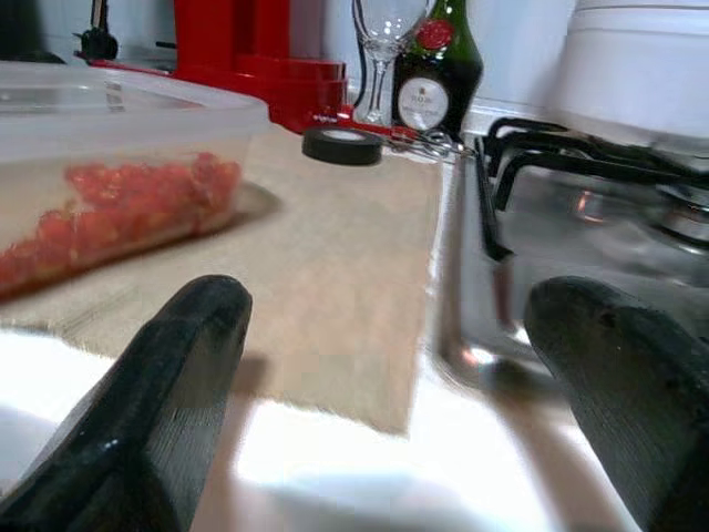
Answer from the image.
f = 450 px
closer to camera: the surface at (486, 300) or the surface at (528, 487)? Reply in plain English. The surface at (528, 487) is nearer.
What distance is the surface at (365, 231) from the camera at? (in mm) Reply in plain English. It's about 240 mm away.
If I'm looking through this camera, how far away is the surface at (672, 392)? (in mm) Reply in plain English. The depth is 63 mm.
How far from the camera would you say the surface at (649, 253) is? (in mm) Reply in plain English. Maybe 241 mm.
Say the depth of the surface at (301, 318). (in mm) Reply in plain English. Approximately 155 mm.
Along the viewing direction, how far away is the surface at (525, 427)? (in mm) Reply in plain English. It's 122 mm away.
